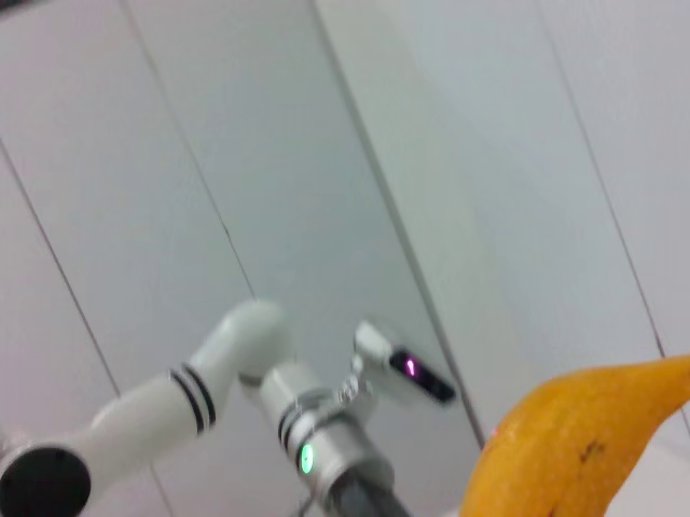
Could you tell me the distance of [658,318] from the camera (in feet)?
2.31

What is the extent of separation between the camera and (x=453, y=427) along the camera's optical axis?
5.269 feet

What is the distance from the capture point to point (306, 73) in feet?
4.73

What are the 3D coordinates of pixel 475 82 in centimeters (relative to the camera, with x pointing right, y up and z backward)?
(16.5, 23.7, -87.2)

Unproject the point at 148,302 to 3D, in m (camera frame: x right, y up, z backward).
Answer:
(-0.450, -0.093, -1.448)

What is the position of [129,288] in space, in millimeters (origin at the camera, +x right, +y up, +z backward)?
(-487, -61, -1438)

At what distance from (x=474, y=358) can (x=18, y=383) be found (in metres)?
0.98

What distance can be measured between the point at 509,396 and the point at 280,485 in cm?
59.9

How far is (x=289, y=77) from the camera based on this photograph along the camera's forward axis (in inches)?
56.55

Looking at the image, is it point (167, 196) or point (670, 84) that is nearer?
point (670, 84)

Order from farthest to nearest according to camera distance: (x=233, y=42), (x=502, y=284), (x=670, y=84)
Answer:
1. (x=233, y=42)
2. (x=502, y=284)
3. (x=670, y=84)

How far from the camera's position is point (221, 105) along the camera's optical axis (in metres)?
1.42

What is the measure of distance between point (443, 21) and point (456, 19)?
39 millimetres

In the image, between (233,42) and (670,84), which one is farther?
(233,42)

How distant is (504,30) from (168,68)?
86.6 centimetres

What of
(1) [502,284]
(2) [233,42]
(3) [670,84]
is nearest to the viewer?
(3) [670,84]

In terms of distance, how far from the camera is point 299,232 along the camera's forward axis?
149.2 centimetres

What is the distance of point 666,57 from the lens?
51.9 cm

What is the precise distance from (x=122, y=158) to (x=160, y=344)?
41.3 cm

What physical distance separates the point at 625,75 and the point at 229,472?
125.7 centimetres

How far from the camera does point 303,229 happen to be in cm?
149.3

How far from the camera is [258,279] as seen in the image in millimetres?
1488

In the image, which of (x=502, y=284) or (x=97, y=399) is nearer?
(x=502, y=284)
